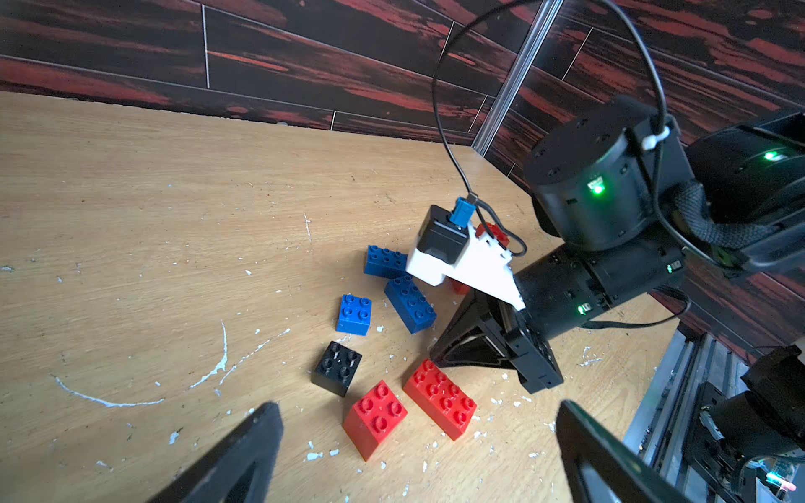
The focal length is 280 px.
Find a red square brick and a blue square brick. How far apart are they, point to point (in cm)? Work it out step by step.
Red square brick: at (376, 411), depth ≈ 21.2 cm
Blue square brick: at (354, 313), depth ≈ 28.9 cm
Offset in the image plane ≈ 6.2 cm
Depth offset = 28.9 - 21.2 = 7.7 cm
Total distance = √(offset in the image plane² + depth offset²) = √(6.2² + 7.7²) = 9.9 cm
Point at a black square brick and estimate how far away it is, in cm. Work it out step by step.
Pixel: (338, 366)
Opposite edges: (320, 360), (353, 376)
Span in pixels = √((353 - 320)² + (376 - 360)²) = 37 px
Actual span ≈ 3.2 cm
Distance = focal length × actual span / span in pixels = 280 × 3.2 / 37 = 24.2 cm
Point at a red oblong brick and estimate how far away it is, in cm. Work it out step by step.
Pixel: (439, 398)
Opposite edges: (426, 414), (455, 385)
Span in pixels = √((455 - 426)² + (414 - 385)²) = 41 px
Actual span ≈ 3.6 cm
Distance = focal length × actual span / span in pixels = 280 × 3.6 / 41 = 24.6 cm
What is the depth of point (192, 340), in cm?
23.2
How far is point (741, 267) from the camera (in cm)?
15.7
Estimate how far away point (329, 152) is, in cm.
54.3
